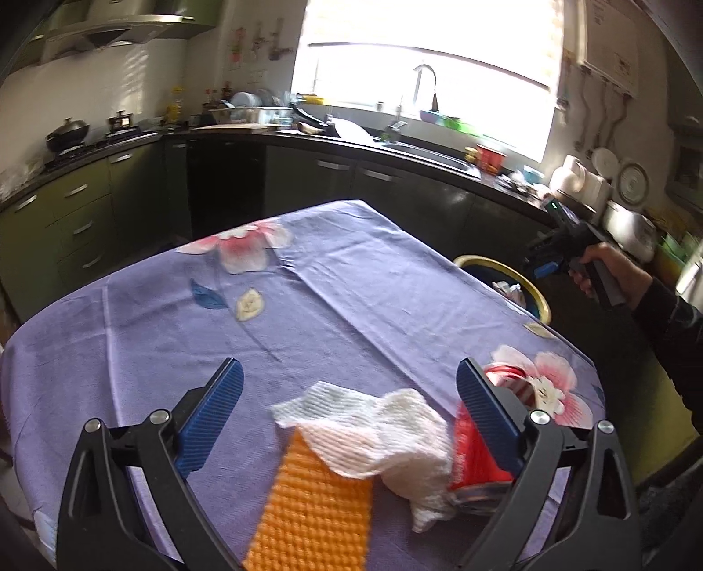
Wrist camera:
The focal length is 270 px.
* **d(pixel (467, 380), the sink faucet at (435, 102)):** 1.10 m
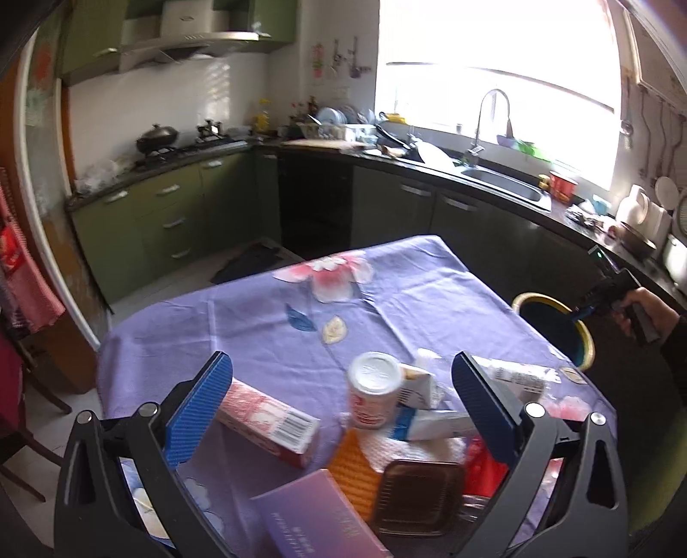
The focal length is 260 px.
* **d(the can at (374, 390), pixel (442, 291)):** 0.29 m
